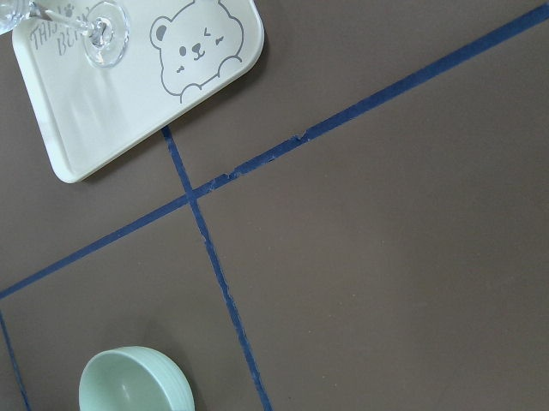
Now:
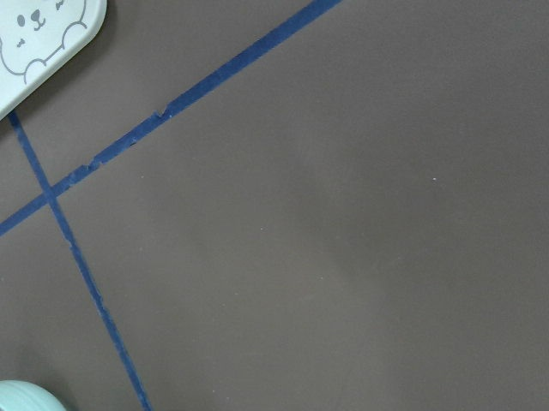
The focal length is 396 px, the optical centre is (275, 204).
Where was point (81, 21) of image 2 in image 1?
[237, 56]
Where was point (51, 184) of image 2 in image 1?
[193, 187]
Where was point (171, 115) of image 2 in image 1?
[309, 138]
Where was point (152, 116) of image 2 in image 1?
[291, 139]
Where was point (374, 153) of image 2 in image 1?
[496, 186]
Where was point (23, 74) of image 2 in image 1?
[180, 95]
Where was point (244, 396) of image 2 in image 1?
[351, 384]
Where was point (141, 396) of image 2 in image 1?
[254, 375]
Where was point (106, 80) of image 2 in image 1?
[253, 105]
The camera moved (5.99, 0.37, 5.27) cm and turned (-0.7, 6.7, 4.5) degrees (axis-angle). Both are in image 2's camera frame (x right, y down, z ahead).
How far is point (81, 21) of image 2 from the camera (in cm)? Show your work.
Match in image 1: (237, 56)
Lens distortion: small
With the camera's turn undone = (237, 56) rotated by (0.7, -6.7, -4.5) degrees = (177, 53)
Parallax in x = 177 - 81 = 96 px
Pixels from centre = 177 - 275 = -98 px
Depth = (focal length * move right - pixels from centre * move ahead) / parallax = (396 * 5.99 - (-98) * 5.27) / 96 = (2372.04 - (-516.46)) / 96 = 2888.5 / 96 = 30.1 cm
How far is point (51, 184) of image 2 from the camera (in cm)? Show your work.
Match in image 1: (193, 187)
Lens distortion: small
With the camera's turn undone = (193, 187) rotated by (0.7, -6.7, -4.5) degrees = (142, 190)
Parallax in x = 142 - 51 = 91 px
Pixels from centre = 142 - 275 = -133 px
Depth = (focal length * move right - pixels from centre * move ahead) / parallax = (396 * 5.99 - (-133) * 5.27) / 91 = (2372.04 - (-700.91)) / 91 = 3072.95 / 91 = 33.8 cm
